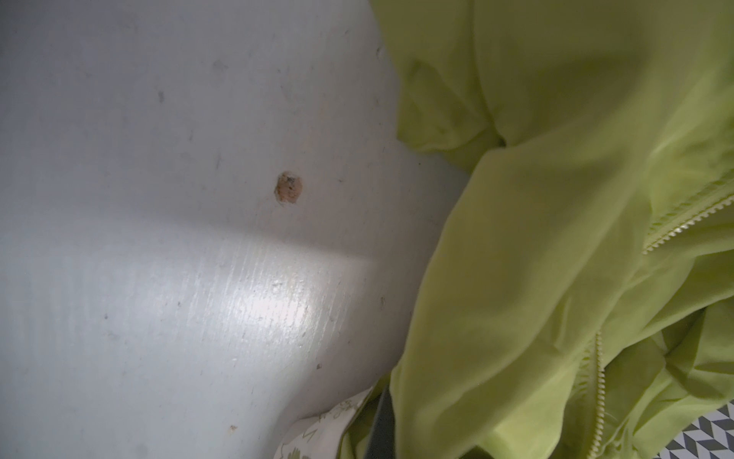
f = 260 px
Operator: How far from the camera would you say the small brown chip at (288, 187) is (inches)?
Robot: 4.3 inches
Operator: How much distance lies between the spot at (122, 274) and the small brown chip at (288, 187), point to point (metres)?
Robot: 0.064 metres
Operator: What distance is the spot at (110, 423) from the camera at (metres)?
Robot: 0.107 metres
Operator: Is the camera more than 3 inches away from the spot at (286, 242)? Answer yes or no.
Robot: yes
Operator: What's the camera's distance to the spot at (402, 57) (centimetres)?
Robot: 10.4 centimetres
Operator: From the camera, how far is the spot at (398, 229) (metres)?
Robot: 0.145 metres
